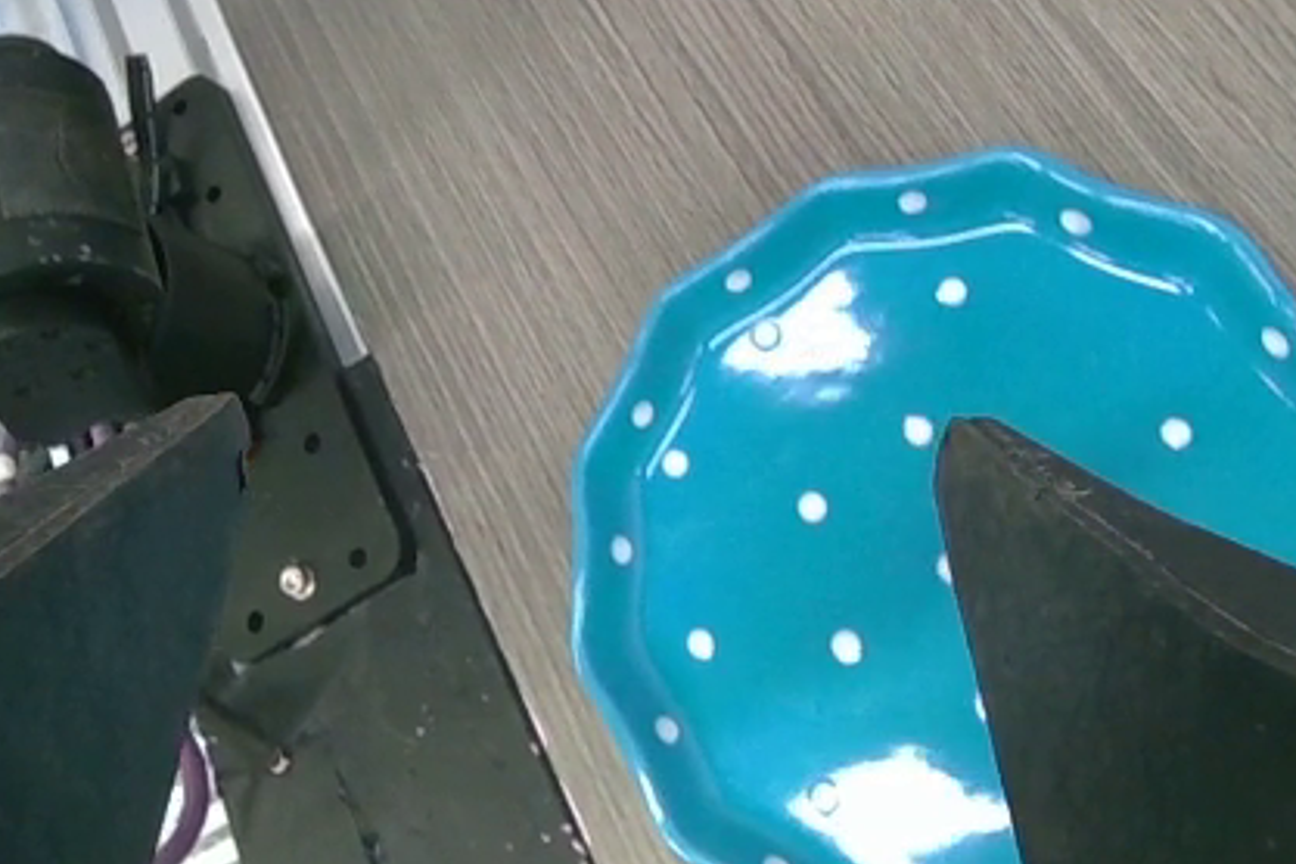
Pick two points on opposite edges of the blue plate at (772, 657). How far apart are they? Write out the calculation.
Real size ≈ 19.7 cm
Edge pixels: (667, 833), (1254, 247)
Size in pixels = √((1254 − 667)² + (833 − 247)²) = 829 px
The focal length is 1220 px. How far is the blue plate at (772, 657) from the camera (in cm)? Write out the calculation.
Distance from the camera = focal length × real size / size in pixels = 1220 × 19.7 / 829 = 29.0 cm
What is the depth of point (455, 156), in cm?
39.5
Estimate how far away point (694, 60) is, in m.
0.37
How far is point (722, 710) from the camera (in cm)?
31.1
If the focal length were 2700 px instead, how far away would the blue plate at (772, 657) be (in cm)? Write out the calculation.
Distance from the camera = focal length × real size / size in pixels = 2700 × 19.7 / 829 = 64.2 cm
